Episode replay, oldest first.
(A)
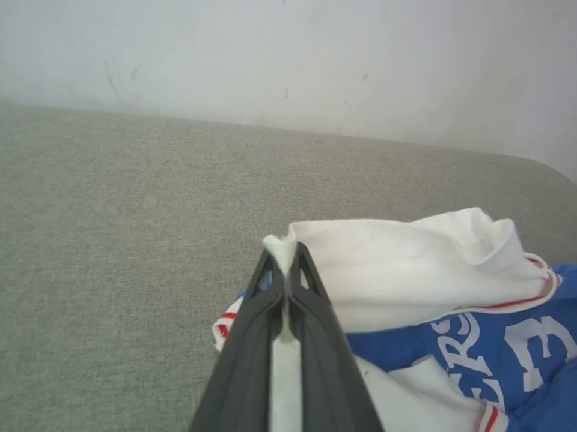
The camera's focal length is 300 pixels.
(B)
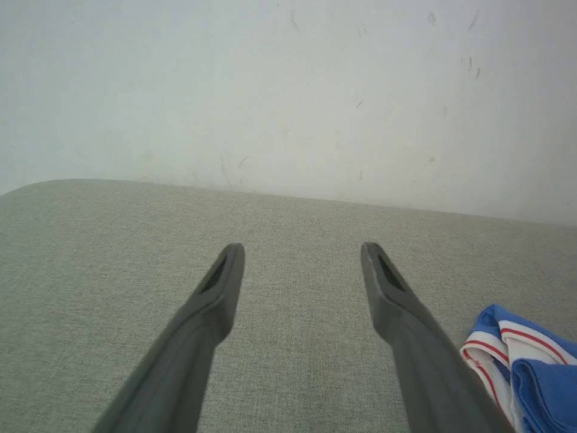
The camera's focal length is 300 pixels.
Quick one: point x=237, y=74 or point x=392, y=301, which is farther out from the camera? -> point x=237, y=74
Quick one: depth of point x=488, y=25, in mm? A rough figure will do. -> approximately 399 millimetres
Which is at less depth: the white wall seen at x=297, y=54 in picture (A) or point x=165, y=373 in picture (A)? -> point x=165, y=373 in picture (A)
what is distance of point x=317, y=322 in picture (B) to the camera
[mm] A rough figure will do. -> approximately 244 millimetres
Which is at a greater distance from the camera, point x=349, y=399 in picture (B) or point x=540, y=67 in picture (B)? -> point x=540, y=67 in picture (B)
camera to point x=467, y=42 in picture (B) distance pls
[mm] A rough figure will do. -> approximately 416 millimetres
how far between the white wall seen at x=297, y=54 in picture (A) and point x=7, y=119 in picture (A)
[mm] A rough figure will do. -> approximately 367 millimetres
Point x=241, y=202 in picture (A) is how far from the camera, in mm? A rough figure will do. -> approximately 269 millimetres
